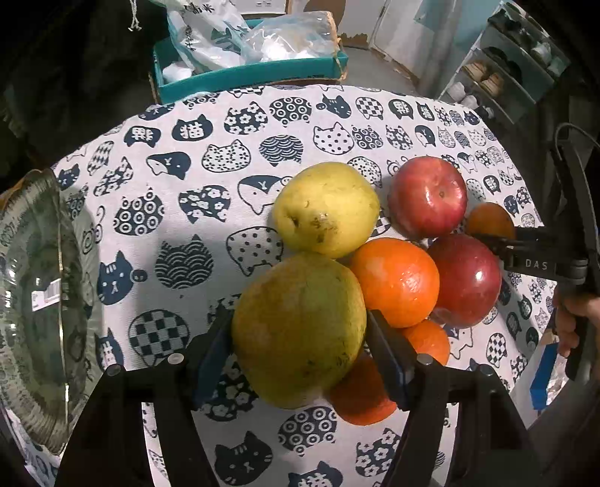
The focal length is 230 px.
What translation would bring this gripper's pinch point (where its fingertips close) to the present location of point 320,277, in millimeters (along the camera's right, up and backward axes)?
(10, 24, 34)

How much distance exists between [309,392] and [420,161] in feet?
0.583

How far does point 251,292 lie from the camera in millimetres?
99

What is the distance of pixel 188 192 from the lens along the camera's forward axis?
6.13 inches

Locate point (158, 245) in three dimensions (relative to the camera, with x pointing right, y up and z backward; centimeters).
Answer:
(-9.4, 0.5, -13.3)

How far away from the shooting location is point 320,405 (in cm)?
12.9

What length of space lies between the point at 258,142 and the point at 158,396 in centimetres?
19.9

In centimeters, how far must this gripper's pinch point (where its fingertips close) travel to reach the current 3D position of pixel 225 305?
4.7

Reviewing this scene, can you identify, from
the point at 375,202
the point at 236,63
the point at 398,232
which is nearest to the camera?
the point at 375,202

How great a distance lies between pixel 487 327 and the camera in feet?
0.542

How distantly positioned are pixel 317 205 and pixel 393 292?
0.203 ft

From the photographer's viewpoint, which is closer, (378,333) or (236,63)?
(378,333)

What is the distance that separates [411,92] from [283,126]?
136.6 cm

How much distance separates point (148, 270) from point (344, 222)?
0.408ft

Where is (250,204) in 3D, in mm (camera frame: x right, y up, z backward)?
(-36, 36, -167)

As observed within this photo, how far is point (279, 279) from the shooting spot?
0.319 ft

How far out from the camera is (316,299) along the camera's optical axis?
0.297 ft

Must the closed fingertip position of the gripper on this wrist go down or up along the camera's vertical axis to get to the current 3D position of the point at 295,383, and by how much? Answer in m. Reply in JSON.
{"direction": "down", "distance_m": 0.020}

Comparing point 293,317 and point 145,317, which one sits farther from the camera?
point 145,317

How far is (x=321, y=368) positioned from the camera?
0.085 m

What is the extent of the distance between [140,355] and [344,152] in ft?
0.770

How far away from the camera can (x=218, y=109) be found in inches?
7.17

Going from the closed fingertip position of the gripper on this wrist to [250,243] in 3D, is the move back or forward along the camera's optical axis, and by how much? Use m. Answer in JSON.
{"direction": "forward", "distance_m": 0.027}

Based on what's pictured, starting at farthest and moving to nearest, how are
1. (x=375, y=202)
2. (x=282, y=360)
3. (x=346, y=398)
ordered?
(x=375, y=202), (x=346, y=398), (x=282, y=360)

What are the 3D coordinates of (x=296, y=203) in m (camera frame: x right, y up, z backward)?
(-0.001, 0.026, -0.119)

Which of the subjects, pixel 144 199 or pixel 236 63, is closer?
pixel 144 199

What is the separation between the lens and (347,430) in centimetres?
12.3
